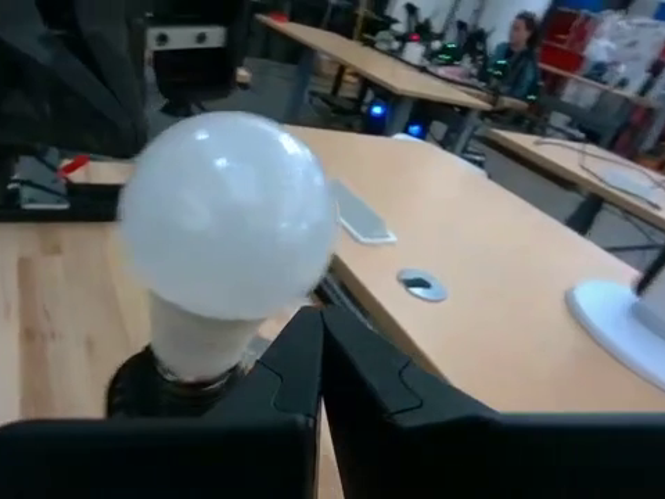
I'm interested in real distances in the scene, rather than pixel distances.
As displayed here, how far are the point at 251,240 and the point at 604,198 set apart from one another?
5.108ft

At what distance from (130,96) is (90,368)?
0.32m

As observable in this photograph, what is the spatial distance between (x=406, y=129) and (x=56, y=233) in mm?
2631

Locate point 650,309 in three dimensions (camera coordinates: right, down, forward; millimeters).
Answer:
(476, 91, 724)

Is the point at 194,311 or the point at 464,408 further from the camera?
the point at 194,311

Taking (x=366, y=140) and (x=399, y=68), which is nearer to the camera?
(x=366, y=140)

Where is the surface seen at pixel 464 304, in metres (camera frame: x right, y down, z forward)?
(0.189, 0.079, 0.673)

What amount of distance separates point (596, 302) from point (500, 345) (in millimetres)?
257

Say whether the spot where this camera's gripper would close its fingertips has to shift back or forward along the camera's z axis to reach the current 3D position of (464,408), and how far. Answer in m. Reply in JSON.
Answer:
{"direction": "back", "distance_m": 0.047}

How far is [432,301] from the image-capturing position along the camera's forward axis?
0.65 m

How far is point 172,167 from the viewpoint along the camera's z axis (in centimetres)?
11.0

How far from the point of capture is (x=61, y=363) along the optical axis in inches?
14.56

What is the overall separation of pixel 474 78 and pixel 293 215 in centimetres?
358.9

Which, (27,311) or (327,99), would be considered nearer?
(27,311)

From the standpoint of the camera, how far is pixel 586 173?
4.838 feet

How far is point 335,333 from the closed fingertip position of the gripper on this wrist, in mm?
20

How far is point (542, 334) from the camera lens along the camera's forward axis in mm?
668

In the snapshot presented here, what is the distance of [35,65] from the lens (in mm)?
135

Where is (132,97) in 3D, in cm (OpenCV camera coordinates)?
(-6.2, -4.7, 13.4)

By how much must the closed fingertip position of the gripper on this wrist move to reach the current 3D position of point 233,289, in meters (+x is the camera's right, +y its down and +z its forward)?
(-0.025, -0.008, 0.004)

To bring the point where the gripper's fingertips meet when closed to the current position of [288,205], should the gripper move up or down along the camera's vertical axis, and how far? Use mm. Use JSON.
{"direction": "up", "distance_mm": 29}

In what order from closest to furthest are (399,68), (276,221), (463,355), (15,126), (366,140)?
1. (276,221)
2. (15,126)
3. (463,355)
4. (366,140)
5. (399,68)

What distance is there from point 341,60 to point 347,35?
3.586ft

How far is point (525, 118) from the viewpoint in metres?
3.59

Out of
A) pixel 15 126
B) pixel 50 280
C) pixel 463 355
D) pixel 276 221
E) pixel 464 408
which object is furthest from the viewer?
pixel 463 355

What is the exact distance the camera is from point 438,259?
0.77 m

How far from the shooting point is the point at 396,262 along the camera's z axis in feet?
2.33
